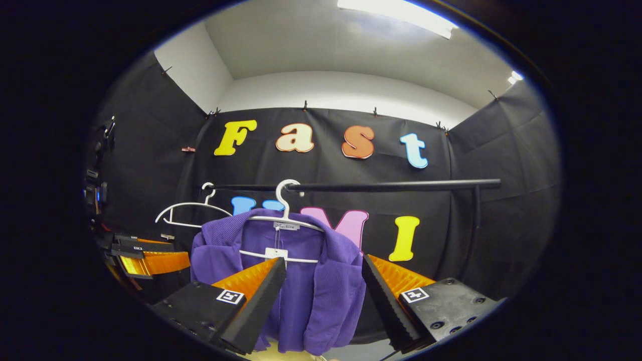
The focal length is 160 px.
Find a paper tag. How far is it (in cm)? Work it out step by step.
Pixel: (284, 226)
Endpoints: (273, 224), (299, 228)
Apparent span = sqrt((299 - 273)**2 + (228 - 224)**2) = 26 px
True span ~ 5.4 cm
Depth = focal length * true span / apparent span = 160 * 5.4 / 26 = 33.2 cm
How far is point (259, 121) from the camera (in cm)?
95.6
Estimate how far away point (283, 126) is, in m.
0.944
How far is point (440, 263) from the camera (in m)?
0.659
